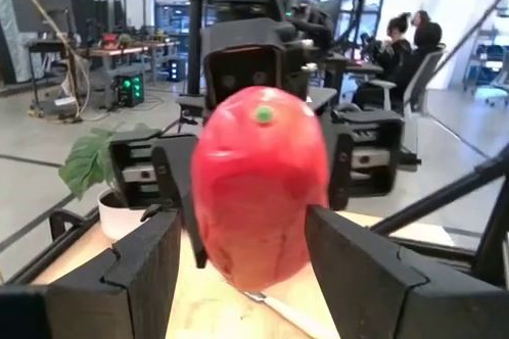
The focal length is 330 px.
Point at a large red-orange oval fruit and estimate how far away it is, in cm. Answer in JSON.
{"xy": [260, 155], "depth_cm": 10.3}
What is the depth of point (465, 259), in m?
0.59
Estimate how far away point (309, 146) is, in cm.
10.6
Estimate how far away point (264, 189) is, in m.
0.11
